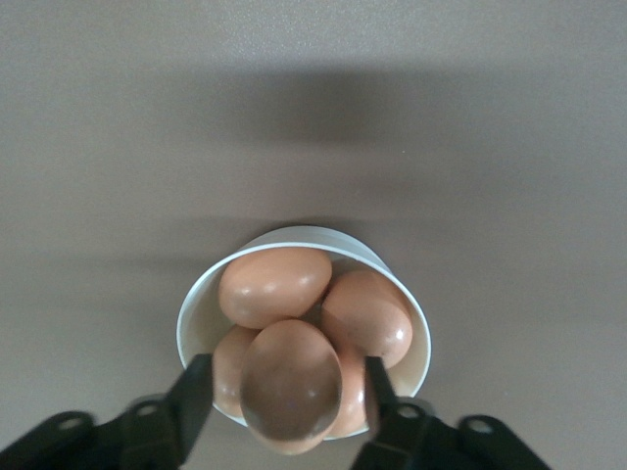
Compared with the surface at <478, 129>, is the surface at <107, 250> closer to the camera? Answer: No
Is there a bowl in view? Answer: Yes
How far is it from the egg seen at <292, 385> over to the surface at <381, 289>? (in millimeters) Roughly is fine. Not visible? Then just say 'N/A'. Answer: About 58 mm
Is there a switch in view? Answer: No
